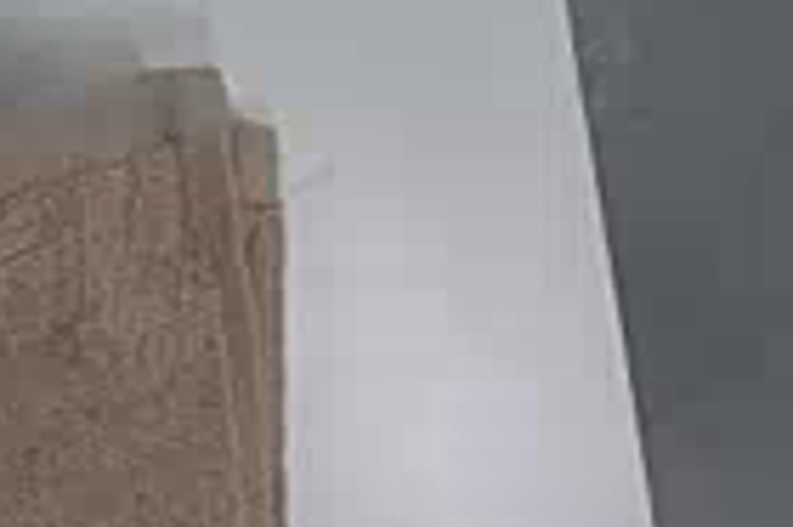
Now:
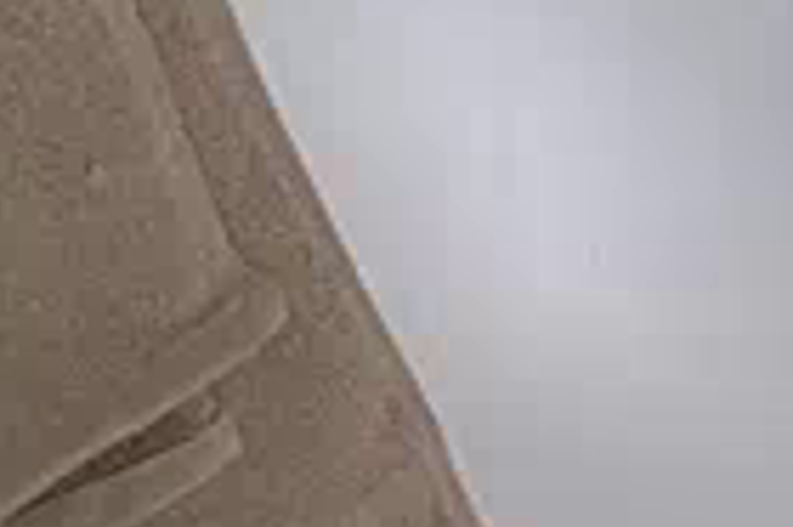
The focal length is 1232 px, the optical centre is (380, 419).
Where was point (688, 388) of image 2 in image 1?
out of view
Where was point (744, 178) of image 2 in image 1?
out of view
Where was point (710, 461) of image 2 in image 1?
out of view
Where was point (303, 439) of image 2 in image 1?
out of view
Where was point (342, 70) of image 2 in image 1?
out of view
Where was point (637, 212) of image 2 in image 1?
out of view
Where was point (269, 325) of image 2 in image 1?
out of view
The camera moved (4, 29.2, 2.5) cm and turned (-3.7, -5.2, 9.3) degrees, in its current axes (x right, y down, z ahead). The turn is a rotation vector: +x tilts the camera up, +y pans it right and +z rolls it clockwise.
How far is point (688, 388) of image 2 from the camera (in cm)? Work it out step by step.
Same point in image 1: out of view, so can't triangulate
Depth ≈ 47.4 cm
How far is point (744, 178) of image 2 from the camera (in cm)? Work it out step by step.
Same point in image 1: out of view, so can't triangulate
Depth ≈ 46.7 cm
